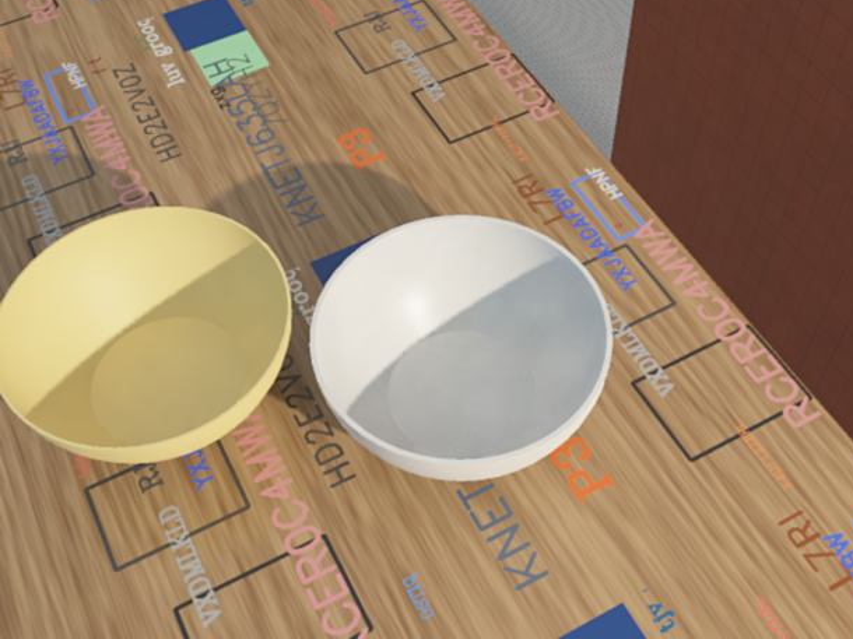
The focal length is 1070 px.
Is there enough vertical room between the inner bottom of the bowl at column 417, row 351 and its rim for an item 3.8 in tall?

no

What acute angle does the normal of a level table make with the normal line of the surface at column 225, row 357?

0 degrees

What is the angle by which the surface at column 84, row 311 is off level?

55 degrees

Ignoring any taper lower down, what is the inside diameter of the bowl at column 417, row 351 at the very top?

4.5 in

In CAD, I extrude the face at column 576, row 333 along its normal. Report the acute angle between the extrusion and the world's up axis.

61 degrees

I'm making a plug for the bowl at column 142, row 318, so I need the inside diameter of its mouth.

4.5 in

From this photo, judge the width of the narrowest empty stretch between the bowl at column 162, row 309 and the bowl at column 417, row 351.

0.3 in

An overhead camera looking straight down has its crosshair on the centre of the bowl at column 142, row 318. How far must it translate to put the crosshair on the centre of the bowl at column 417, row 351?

5.0 in

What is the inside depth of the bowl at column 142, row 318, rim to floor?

1.8 in

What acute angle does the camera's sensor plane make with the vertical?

55 degrees

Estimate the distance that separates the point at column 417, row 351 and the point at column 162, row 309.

4.5 in

